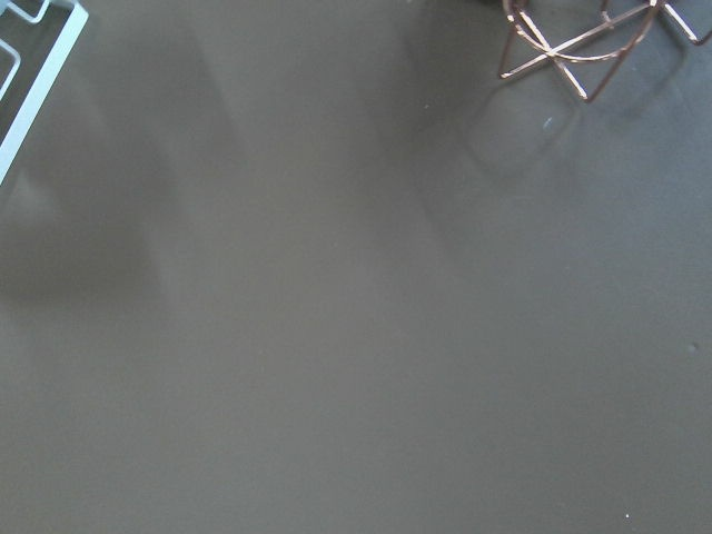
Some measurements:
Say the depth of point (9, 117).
37.7 centimeters.
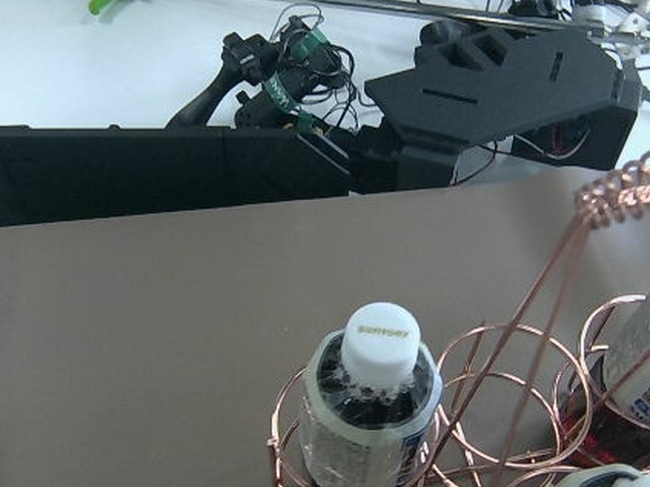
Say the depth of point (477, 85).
67.8 centimeters.
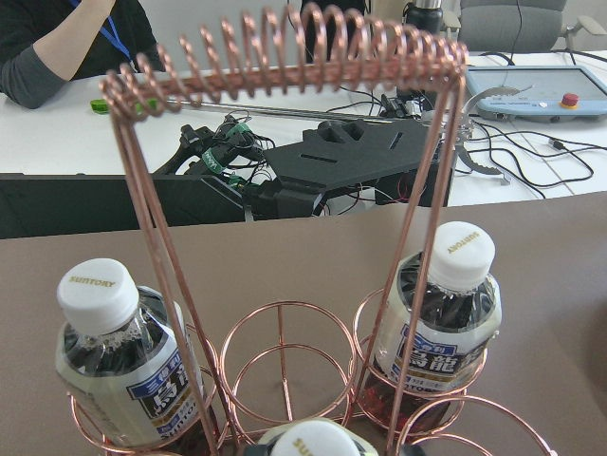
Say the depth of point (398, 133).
64.3 centimeters.
